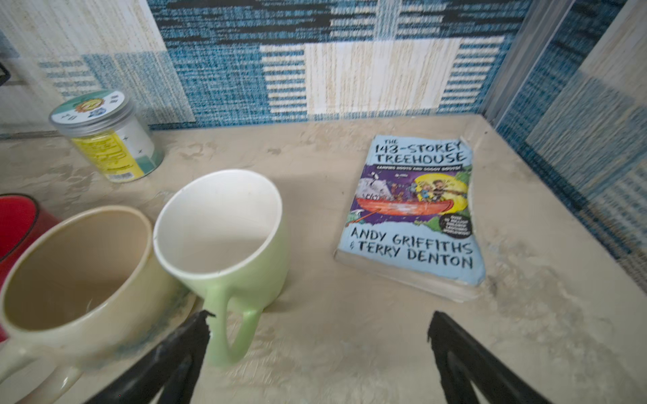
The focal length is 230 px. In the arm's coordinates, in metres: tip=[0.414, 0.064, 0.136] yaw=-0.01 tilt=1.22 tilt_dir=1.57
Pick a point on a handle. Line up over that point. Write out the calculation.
Handle: at (223, 355)
Where the gripper would land: (320, 376)
Error right in the image ≈ -0.051 m
Error up in the image ≈ -0.002 m
Image right, in the arm's axes = (cos(yaw), sin(yaw)) = (cos(-0.01), sin(-0.01)) = (1.000, -0.010)
Image up, in the arm's axes = (-sin(yaw), cos(yaw)) = (0.010, 1.000)
Move = error right * image right + error up * image up = -0.051 * (1.000, -0.010) + (-0.002) * (0.010, 1.000) = (-0.051, -0.001) m
New position = tip + move = (0.414, 0.064) + (-0.051, -0.001) = (0.363, 0.063) m
Length of the move = sqrt((-0.051)^2 + (-0.001)^2) = 0.051 m
Lined up before the move (within 0.02 m)? 0.051 >= 0.02, so no
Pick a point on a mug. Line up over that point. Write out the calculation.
Mug: at (219, 233)
Where the gripper would land: (320, 376)
Error right in the image ≈ -0.088 m
Error up in the image ≈ 0.090 m
Image right, in the arm's axes = (cos(yaw), sin(yaw)) = (cos(-0.01), sin(-0.01)) = (1.000, -0.010)
Image up, in the arm's axes = (-sin(yaw), cos(yaw)) = (0.010, 1.000)
Move = error right * image right + error up * image up = -0.088 * (1.000, -0.010) + 0.090 * (0.010, 1.000) = (-0.087, 0.091) m
New position = tip + move = (0.414, 0.064) + (-0.087, 0.091) = (0.327, 0.155) m
Length of the move = sqrt((-0.087)^2 + 0.091^2) = 0.126 m
Lined up before the move (within 0.02 m)? 0.126 >= 0.02, so no
